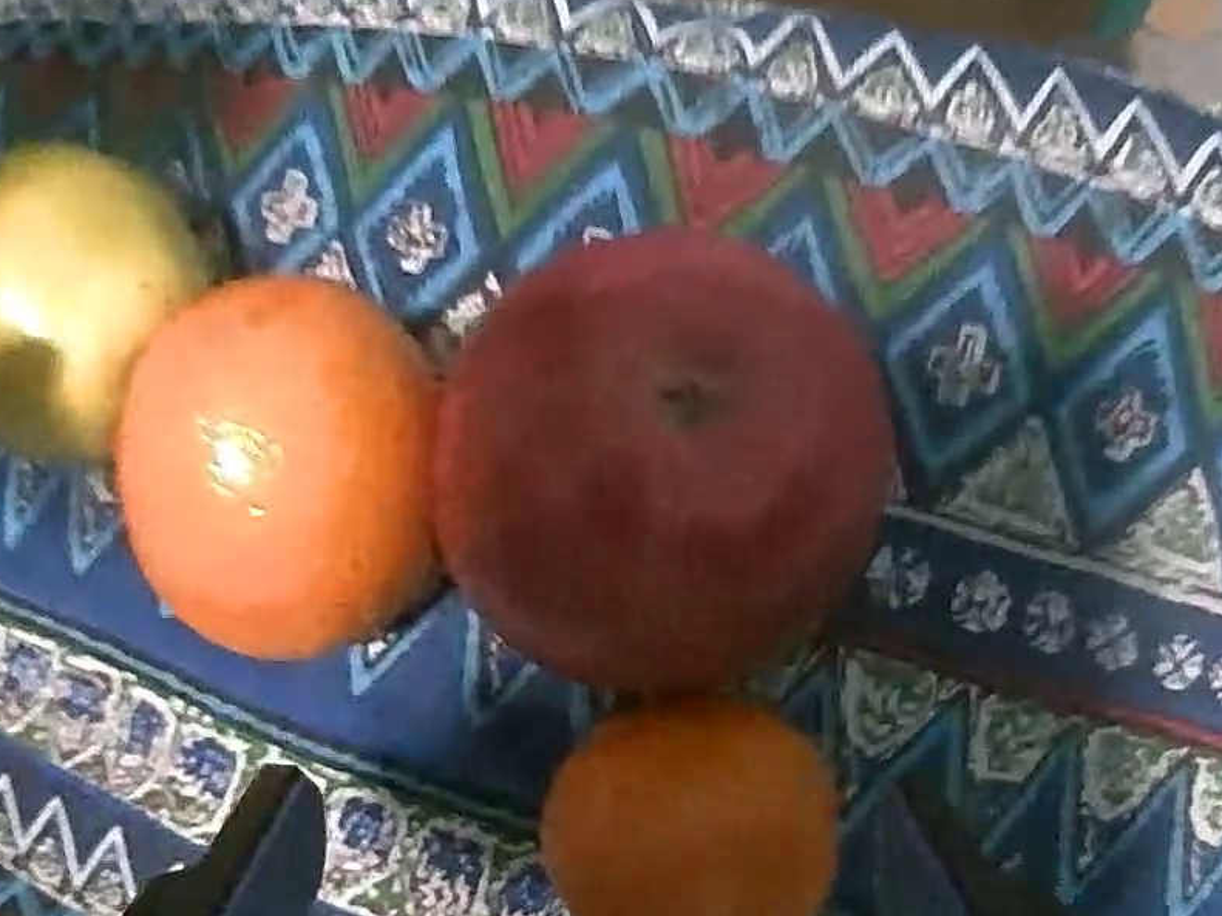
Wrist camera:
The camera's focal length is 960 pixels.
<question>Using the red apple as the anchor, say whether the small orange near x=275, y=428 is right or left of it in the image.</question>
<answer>left</answer>
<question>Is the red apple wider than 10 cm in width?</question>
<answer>no</answer>
